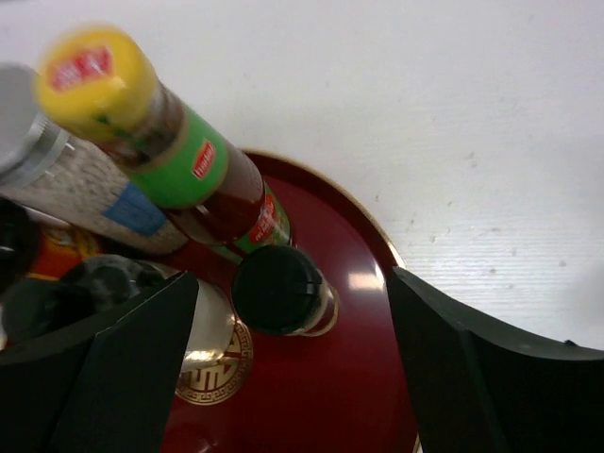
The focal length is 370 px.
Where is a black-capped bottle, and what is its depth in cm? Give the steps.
Pixel: (280, 291)
Opposite edges: (283, 335), (286, 247)
Apparent size = √((286 - 283)² + (335 - 247)²) = 88 px
Real size ≈ 3.8 cm
Distance from the camera = focal length · real size / apparent size = 370 · 3.8 / 88 = 16.0 cm
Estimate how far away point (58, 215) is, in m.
0.196
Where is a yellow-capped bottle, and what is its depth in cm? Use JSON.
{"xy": [175, 151], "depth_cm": 13.3}
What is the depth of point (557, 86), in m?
0.282
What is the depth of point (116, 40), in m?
0.106
